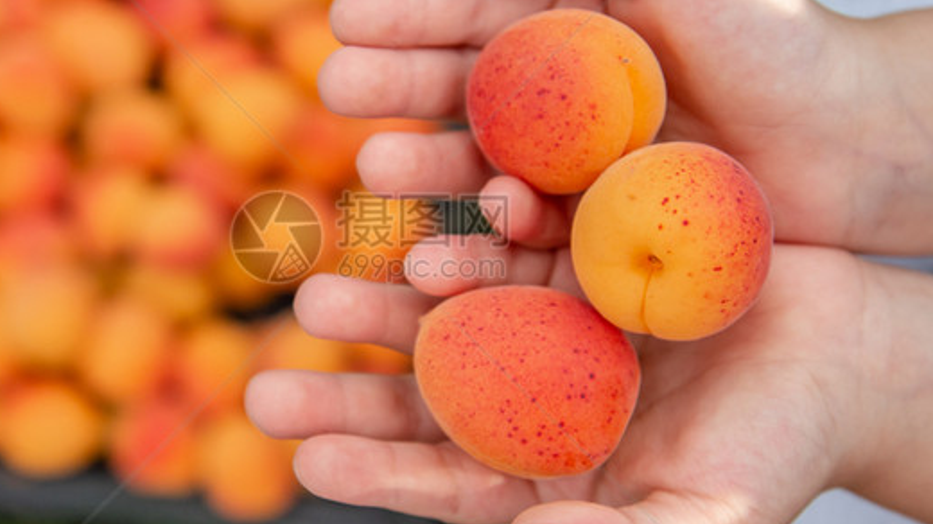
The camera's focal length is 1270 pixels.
- Does the red blushed apricot seen at [526, 379] stretch wider than 0.1 m?
[A] No
[B] Yes
- [A]
- How far from the camera would you say the red blushed apricot seen at [526, 379] is?
[A] 1.971 m
[B] 0.537 m
[C] 1.028 m
[D] 0.280 m
- [D]
